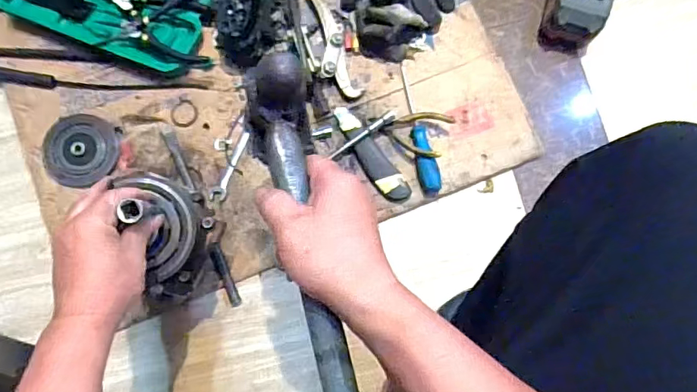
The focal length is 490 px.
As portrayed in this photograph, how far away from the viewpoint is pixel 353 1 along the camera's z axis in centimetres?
75.2

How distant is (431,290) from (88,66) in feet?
1.97

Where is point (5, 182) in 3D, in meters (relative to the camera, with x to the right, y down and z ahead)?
(-0.500, -0.020, 0.725)

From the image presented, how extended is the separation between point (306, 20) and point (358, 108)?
0.16 m

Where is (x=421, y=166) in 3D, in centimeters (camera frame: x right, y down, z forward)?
(10.3, -4.2, 68.7)

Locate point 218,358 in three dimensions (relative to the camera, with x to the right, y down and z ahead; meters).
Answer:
(-0.178, 0.221, 0.673)

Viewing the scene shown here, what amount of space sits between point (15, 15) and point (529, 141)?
79.5cm

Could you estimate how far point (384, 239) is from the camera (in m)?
0.72

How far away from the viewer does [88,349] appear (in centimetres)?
37.3

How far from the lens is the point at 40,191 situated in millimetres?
716

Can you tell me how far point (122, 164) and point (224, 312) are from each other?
26.2cm

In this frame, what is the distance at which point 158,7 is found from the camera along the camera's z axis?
72.9 cm

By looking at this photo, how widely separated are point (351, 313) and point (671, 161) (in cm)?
24.6

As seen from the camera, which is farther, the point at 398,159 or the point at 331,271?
the point at 398,159

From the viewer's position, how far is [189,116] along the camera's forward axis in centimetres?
72.6

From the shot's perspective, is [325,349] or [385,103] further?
[385,103]

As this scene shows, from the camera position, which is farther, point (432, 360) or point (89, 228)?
point (89, 228)

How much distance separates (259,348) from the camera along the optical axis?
669mm

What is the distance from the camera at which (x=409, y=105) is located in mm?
712

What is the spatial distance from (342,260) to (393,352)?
6.2 centimetres

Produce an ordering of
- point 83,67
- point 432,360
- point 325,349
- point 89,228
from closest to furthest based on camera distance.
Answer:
point 432,360 < point 325,349 < point 89,228 < point 83,67

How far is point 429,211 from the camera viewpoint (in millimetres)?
727

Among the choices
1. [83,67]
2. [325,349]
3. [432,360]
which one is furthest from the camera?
[83,67]
